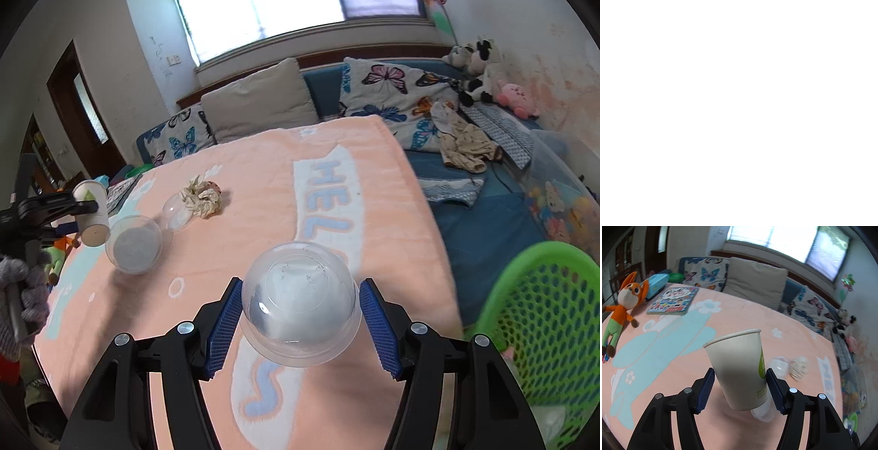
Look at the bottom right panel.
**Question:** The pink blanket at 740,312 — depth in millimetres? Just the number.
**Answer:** 367

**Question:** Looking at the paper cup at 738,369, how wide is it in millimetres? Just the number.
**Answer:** 52

